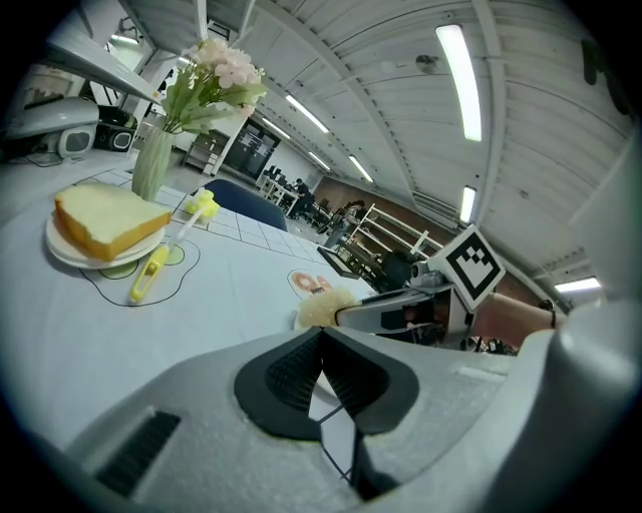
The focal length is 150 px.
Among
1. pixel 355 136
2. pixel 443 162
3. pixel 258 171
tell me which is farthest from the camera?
pixel 258 171

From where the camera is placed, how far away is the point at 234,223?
1.068 feet

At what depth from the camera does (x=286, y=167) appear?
181.52 inches

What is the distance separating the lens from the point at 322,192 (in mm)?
5037

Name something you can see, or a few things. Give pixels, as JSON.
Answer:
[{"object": "saucer", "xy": [60, 250]}]

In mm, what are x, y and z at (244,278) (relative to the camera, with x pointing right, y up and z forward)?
(-110, -37, 203)

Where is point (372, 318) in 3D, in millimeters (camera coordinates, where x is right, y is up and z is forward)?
(54, -69, 146)

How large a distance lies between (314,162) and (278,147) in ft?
4.425

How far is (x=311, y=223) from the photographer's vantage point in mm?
4745

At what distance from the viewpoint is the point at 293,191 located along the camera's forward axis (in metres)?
4.272

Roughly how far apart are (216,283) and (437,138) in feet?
10.292

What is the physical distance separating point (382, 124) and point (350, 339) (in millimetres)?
3349

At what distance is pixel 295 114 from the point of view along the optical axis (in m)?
3.252

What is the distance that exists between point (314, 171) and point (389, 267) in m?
4.125

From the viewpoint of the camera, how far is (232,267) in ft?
0.674

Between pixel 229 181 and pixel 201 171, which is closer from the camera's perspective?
pixel 229 181

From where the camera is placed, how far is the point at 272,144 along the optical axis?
429.9cm

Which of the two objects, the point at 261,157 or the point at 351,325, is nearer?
the point at 351,325
